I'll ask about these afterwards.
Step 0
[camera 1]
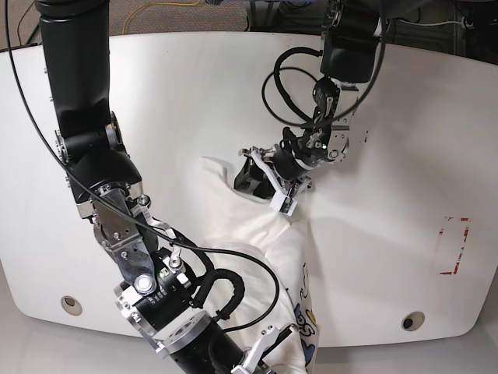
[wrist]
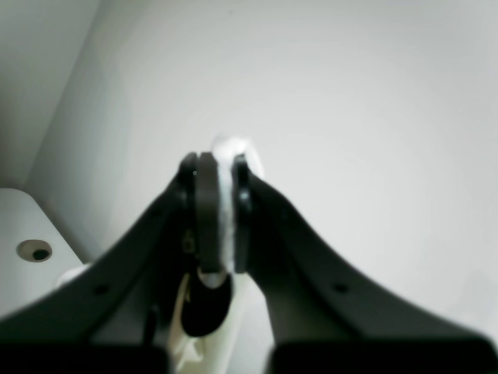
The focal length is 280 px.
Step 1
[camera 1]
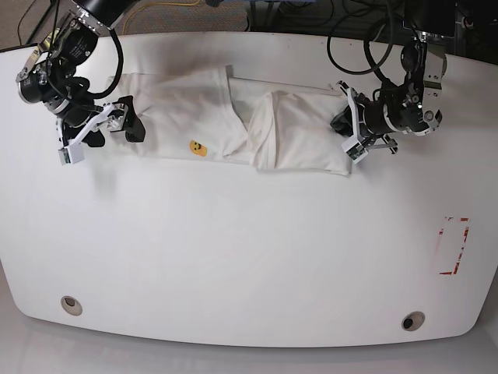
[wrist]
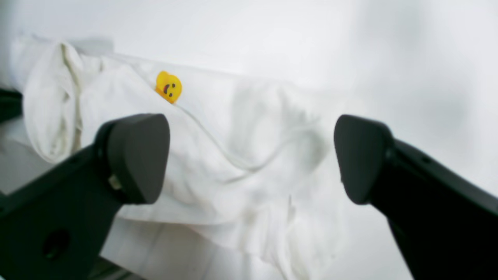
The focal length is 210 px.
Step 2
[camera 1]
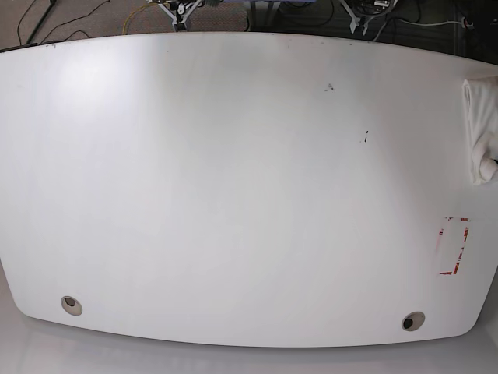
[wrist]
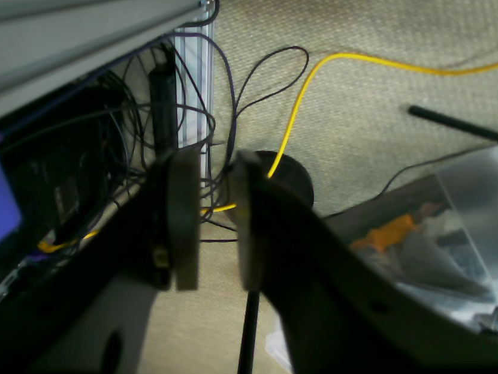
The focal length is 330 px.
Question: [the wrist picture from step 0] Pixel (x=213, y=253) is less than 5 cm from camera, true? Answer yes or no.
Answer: no

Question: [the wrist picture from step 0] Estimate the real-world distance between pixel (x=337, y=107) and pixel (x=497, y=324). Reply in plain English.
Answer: roughly 40.8 cm

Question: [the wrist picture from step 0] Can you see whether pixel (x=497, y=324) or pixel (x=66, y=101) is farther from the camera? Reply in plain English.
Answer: I think pixel (x=66, y=101).

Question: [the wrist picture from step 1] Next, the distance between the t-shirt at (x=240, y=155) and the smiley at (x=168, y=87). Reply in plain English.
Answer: Approximately 11.2 cm.

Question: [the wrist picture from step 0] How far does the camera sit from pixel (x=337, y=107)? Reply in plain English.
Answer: I'd estimate 52.1 cm.

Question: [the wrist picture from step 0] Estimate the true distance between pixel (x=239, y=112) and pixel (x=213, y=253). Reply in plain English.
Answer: roughly 52.1 cm

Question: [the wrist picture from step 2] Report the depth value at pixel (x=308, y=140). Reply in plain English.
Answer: Roughly 69.2 cm.

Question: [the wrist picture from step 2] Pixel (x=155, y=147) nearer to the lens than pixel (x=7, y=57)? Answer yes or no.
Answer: no

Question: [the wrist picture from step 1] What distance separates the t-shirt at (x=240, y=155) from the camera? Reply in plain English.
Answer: 20.8 cm or so.

